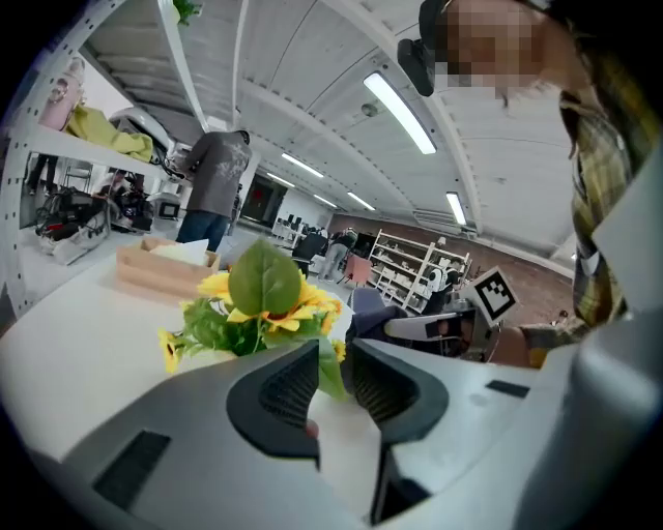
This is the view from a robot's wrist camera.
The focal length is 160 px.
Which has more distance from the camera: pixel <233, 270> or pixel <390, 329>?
pixel <390, 329>

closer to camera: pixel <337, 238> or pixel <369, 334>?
pixel <369, 334>

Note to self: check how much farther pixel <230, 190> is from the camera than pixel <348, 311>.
39.7 cm

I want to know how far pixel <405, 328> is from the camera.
19.8 cm

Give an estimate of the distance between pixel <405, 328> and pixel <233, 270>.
21.7 cm

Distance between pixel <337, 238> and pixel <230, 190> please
240.3 cm

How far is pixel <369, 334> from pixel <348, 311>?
38.1 cm

